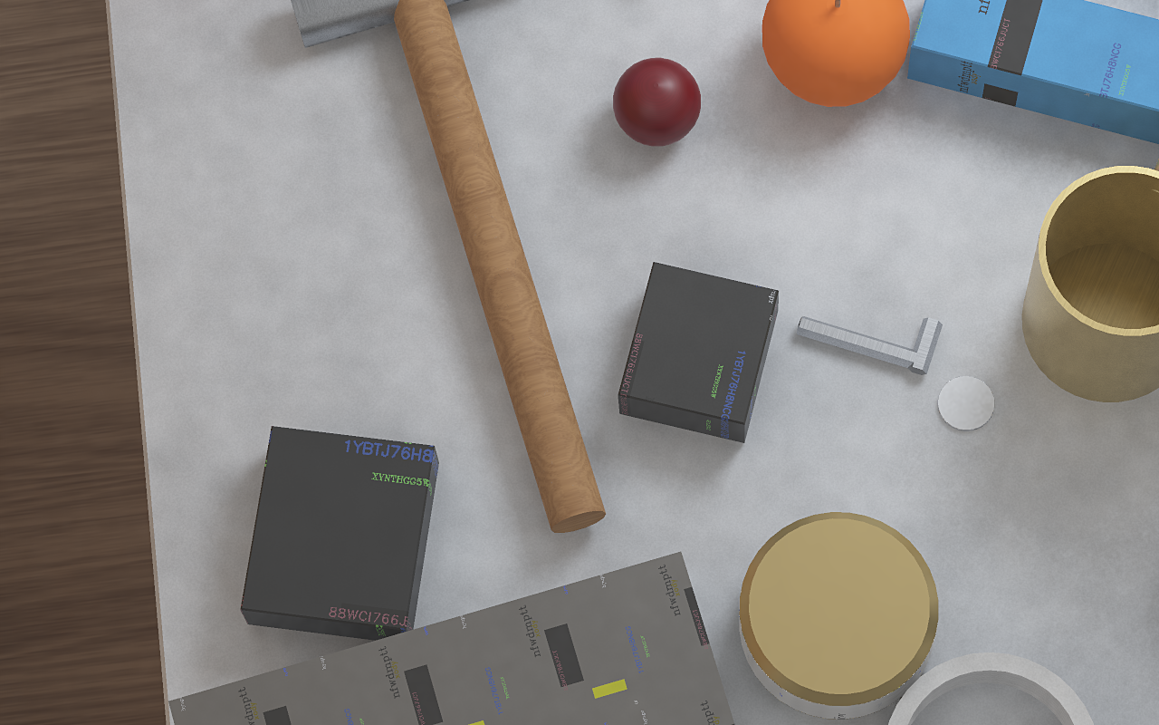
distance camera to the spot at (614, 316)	5.4 ft.
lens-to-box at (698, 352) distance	5.3 ft.
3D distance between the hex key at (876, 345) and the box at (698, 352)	0.3 ft.
